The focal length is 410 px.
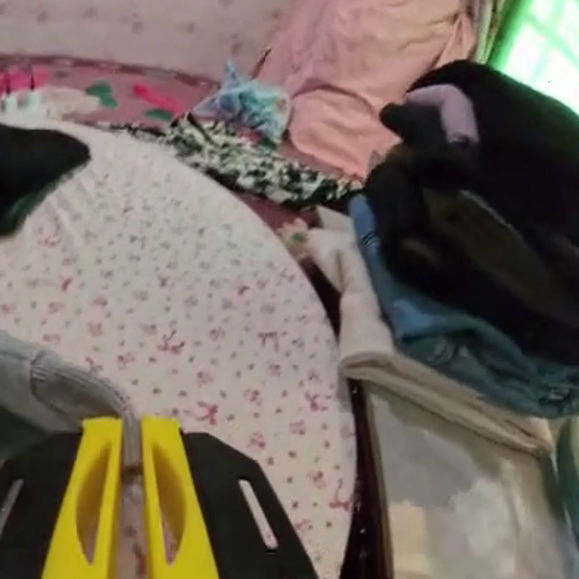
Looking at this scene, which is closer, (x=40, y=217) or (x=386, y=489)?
(x=386, y=489)

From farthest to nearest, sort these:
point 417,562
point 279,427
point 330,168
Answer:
point 330,168 > point 279,427 > point 417,562

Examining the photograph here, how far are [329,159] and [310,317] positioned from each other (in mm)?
1240

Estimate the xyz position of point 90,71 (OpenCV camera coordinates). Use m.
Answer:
(-0.887, -1.194, 1.899)

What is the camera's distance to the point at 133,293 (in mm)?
458

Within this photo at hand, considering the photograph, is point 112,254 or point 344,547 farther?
point 112,254

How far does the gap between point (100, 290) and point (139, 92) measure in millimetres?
1598

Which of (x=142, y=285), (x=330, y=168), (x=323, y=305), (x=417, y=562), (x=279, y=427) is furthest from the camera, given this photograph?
(x=330, y=168)

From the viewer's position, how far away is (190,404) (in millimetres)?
366

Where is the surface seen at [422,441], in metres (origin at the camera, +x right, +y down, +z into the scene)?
(0.151, 0.149, 0.431)

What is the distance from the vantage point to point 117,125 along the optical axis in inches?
41.66

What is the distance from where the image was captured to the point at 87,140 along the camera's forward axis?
0.800 meters

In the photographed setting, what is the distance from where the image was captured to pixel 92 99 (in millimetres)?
1424

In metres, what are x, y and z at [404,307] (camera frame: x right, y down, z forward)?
(0.120, 0.013, 0.443)

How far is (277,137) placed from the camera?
1627 millimetres

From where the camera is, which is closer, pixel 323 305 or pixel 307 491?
pixel 307 491

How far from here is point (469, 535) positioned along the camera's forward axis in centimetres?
36.5

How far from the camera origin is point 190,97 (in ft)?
6.093

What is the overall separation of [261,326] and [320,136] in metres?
1.347

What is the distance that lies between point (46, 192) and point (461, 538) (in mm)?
706

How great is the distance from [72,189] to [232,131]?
78.2 centimetres

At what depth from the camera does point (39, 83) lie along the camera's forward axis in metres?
1.533

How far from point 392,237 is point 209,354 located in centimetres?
23.6
